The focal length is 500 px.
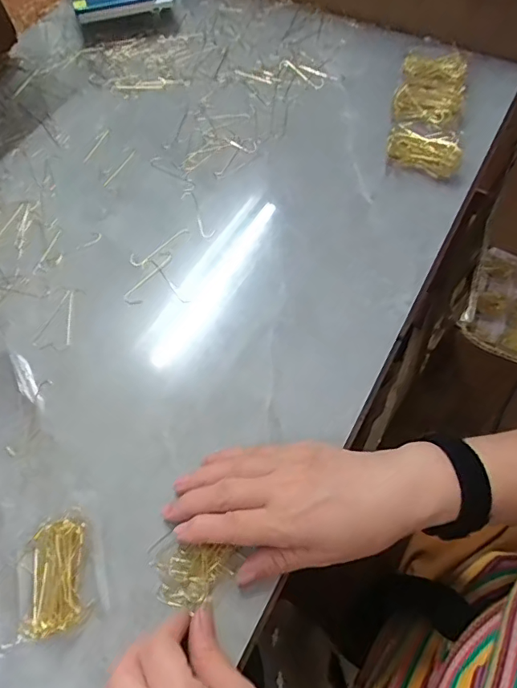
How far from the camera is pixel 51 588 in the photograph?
0.33m

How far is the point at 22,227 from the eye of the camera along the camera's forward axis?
0.49 m

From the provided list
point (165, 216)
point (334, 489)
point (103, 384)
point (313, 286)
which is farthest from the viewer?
point (165, 216)

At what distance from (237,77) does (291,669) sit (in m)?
1.04

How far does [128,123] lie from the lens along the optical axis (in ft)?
1.86

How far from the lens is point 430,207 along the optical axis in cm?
49.6

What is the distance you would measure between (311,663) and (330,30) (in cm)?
109.2

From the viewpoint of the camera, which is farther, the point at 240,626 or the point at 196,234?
the point at 196,234

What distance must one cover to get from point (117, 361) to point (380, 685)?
327 mm

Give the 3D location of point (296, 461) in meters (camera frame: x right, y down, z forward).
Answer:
(0.025, 0.077, 0.327)

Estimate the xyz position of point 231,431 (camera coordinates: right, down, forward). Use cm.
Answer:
(-2.1, 6.7, 38.2)

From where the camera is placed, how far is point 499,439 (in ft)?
1.14

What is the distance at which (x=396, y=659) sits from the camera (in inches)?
15.25

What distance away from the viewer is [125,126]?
0.56m

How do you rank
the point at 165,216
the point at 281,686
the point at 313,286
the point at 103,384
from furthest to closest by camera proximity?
the point at 281,686 > the point at 165,216 > the point at 313,286 > the point at 103,384

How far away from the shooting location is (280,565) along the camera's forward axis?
31.6 cm

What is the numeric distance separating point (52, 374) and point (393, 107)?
452 millimetres

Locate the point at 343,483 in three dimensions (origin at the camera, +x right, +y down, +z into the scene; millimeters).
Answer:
(54, 89, 316)

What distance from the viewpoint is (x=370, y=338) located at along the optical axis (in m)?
0.43

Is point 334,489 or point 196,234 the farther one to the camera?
point 196,234

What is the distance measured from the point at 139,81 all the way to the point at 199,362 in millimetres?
406

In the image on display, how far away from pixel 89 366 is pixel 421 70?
498 millimetres

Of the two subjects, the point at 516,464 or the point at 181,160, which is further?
the point at 181,160
